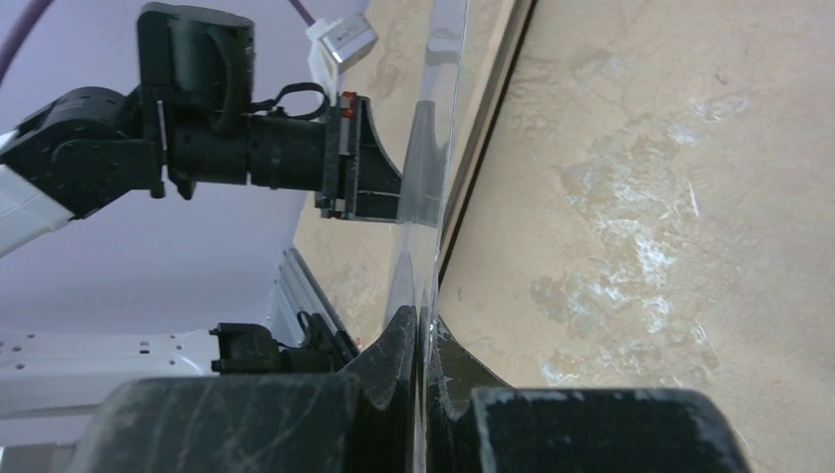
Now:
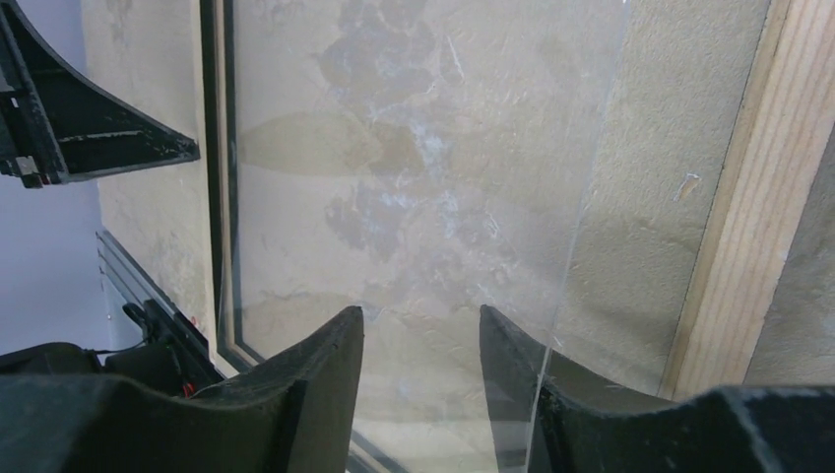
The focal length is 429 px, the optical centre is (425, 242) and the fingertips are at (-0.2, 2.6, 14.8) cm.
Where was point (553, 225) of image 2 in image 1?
[762, 346]
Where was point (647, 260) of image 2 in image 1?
out of view
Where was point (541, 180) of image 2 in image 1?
[757, 309]
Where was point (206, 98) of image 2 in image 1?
[456, 180]
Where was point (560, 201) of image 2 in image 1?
[772, 329]
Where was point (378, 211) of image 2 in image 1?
[586, 296]
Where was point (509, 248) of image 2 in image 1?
[713, 355]
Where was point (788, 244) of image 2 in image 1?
out of view
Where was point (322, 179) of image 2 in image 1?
[536, 259]
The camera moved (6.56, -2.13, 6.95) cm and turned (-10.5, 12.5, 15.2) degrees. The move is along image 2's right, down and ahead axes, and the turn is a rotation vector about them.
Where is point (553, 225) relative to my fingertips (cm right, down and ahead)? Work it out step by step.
In image 1: (762, 346)
Lens distortion: small
With the camera's turn undone = (762, 346) rotated by (10.5, -12.5, -15.2) degrees = (633, 191)
Disparity in x = 633 − 553 = 80 px
Pixels from centre = 633 − 425 = 208 px
Depth = (focal length × move right − pixels from centre × move ahead) ÷ disparity = (429 × 6.56 − 208 × 6.95) ÷ 80 = (2814.24 − 1445.6) ÷ 80 = 1368.64 ÷ 80 = 17.1 cm
Right of the camera = (x − centre x) × depth ÷ focal length = (553 − 425) × 17.1 ÷ 429 = 5.1 cm
Down from the camera = (y − centre y) × depth ÷ focal length = (225 − 242) × 17.1 ÷ 429 = -0.7 cm
From the fingertips = (right, down, depth) − fingertips = (5.1, -0.7, 17.1) − (-0.2, 2.6, 14.8) = (5.3, -3.3, 2.3) cm
Between the fingers? no
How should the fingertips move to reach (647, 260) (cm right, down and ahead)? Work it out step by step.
In image 1: out of view, so can't triangulate
Depth by eye ≈ 14.2 cm
Right of the camera = (x − centre x) × depth ÷ focal length = (647 − 425) × 14.2 ÷ 429 = 7.3 cm
Down from the camera = (y − centre y) × depth ÷ focal length = (260 − 242) × 14.2 ÷ 429 = 0.6 cm
From the fingertips = (right, down, depth) − fingertips = (7.3, 0.6, 14.2) − (-0.2, 2.6, 14.8) = (7.5, -2.0, -0.6) cm
Between the fingers? no
